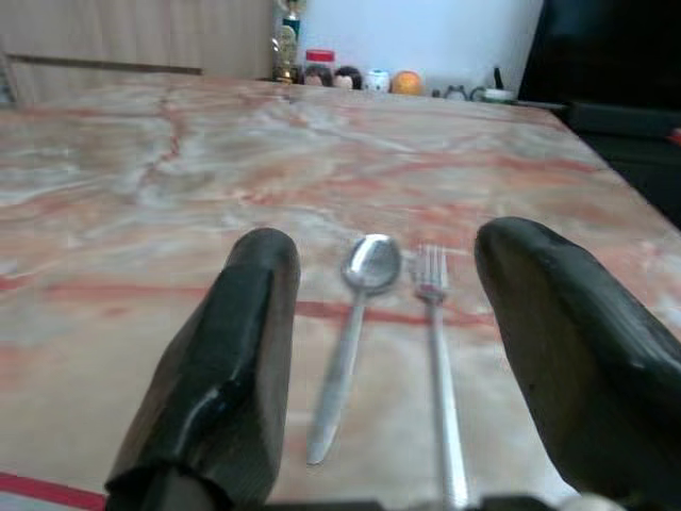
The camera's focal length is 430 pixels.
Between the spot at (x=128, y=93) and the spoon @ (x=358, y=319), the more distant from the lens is the spot at (x=128, y=93).
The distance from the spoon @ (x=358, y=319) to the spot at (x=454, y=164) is 35.2 centimeters.
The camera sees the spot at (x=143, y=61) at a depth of 108.9 centimeters.
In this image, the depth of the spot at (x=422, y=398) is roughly 23.9 centimeters.
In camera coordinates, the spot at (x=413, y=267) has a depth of 34.9 centimeters.
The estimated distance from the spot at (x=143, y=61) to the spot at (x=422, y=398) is 116.4 centimeters.
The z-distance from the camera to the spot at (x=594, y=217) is 45.7 centimeters.
